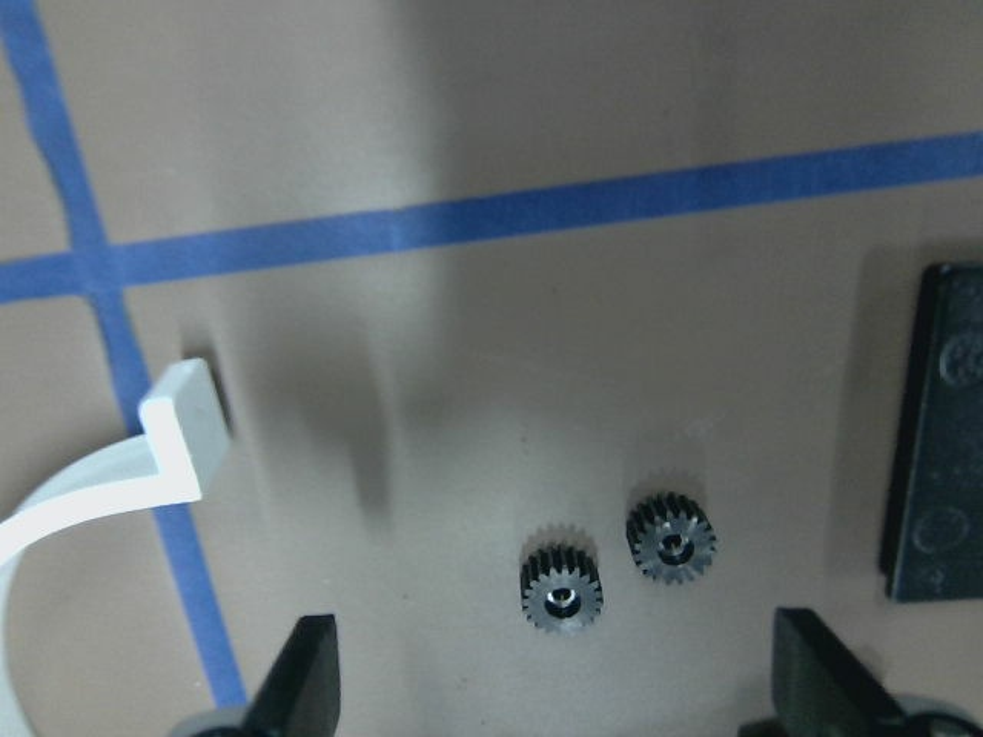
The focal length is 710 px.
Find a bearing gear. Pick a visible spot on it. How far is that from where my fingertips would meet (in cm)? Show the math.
Where the fingertips would meet: pixel (550, 626), depth: about 16.0 cm
Bearing gear: pixel (670, 533), depth: about 18.0 cm
Ahead = object depth - fingertip depth = 18.0 - 16.0 = 2.0 cm
Right of the fingertips: about 3.2 cm
Down from the fingertips: about -1.6 cm
Distance = sqrt(ahead^2 + right^2 + down^2) = sqrt(2.0^2 + 3.2^2 + (-1.6)^2) = 4.1 cm
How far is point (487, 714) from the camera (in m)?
0.210
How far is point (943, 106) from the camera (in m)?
0.158
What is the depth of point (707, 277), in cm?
17.0
